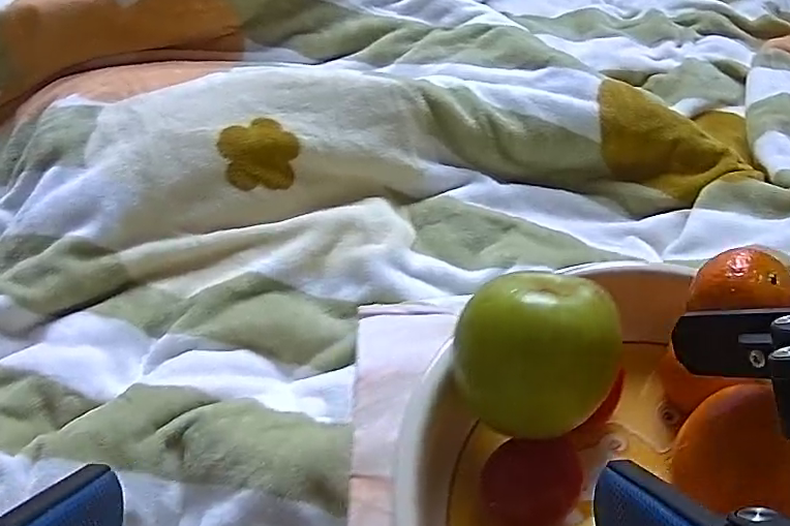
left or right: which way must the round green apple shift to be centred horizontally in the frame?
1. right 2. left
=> 2.
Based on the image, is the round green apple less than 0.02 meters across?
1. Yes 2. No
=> 2.
